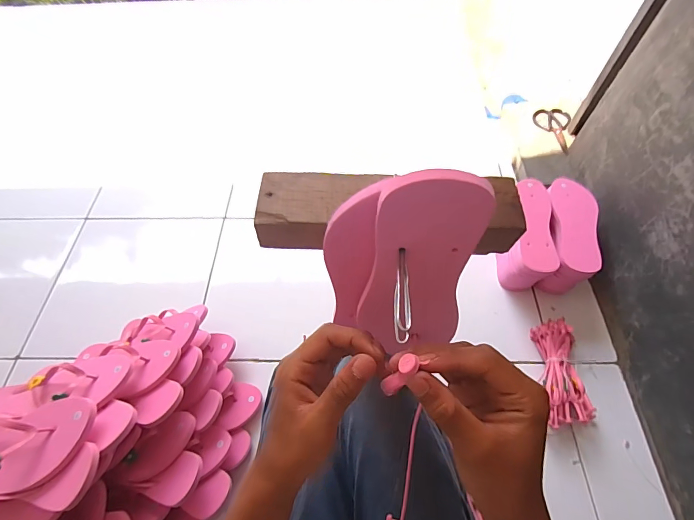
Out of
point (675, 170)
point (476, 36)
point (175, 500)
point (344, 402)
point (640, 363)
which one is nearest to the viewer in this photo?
point (344, 402)

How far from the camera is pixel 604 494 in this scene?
64.9cm

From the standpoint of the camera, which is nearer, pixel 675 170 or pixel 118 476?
pixel 118 476

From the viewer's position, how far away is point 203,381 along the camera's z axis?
673 millimetres

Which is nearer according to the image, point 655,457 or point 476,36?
point 655,457

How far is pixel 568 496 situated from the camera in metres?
0.653

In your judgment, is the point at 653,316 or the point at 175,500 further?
the point at 653,316

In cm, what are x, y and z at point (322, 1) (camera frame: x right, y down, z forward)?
(-14.2, -149.0, 210.0)

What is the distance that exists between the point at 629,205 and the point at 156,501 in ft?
3.320

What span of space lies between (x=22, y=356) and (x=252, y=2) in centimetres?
204.4

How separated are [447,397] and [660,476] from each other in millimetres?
733

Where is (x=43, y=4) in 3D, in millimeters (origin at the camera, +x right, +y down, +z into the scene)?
(-1562, -1314, 1875)

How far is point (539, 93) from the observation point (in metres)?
1.310

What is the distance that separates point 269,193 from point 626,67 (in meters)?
0.870

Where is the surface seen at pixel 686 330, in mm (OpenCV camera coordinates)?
(578, 120, 621)

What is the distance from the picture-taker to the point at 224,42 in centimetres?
210.6

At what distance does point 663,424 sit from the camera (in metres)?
0.658

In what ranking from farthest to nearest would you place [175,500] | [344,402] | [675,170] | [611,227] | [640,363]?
[611,227], [640,363], [675,170], [175,500], [344,402]

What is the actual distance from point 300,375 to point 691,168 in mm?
748

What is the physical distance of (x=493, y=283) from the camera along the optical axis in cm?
84.0

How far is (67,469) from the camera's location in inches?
17.65

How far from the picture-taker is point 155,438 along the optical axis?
58.6 centimetres

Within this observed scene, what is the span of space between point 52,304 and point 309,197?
2.856 feet
